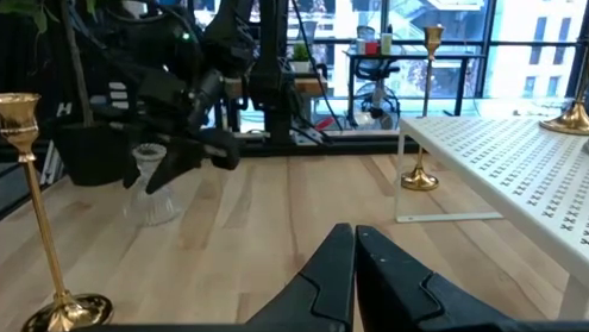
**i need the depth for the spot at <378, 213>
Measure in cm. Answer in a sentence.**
That's 51.7 cm.

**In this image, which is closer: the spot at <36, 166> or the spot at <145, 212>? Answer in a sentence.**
It's the spot at <145, 212>.

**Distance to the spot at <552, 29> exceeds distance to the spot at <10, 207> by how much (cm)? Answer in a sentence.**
The spot at <552, 29> is 277.6 cm farther back.

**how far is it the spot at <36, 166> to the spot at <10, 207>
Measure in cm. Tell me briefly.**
Best guess: 15.1 cm.

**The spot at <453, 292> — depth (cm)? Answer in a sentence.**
It's roughly 6.4 cm from the lens.

